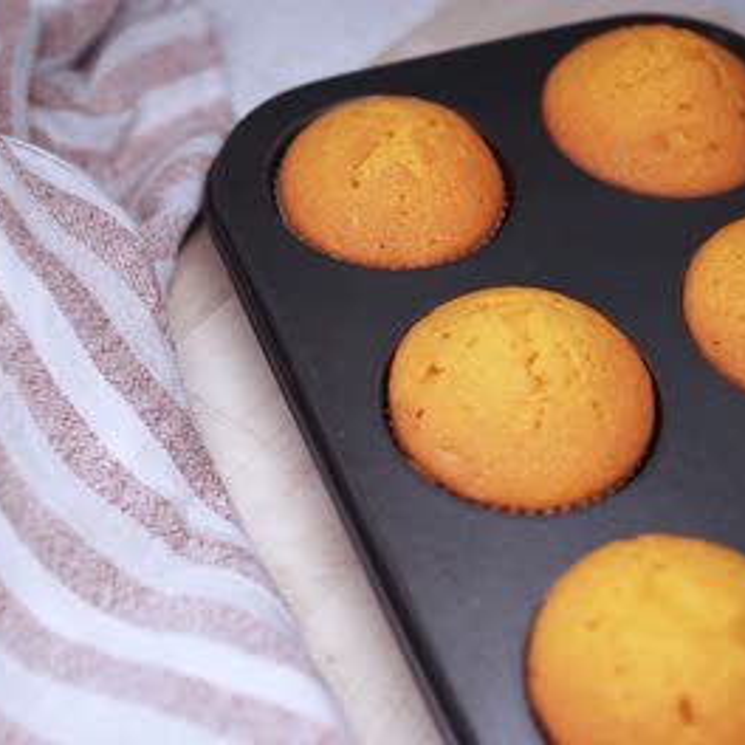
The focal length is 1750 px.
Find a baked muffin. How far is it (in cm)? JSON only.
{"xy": [520, 399], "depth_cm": 44.7}
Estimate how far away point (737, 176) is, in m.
0.516
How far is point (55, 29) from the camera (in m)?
0.592
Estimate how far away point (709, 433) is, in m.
0.459
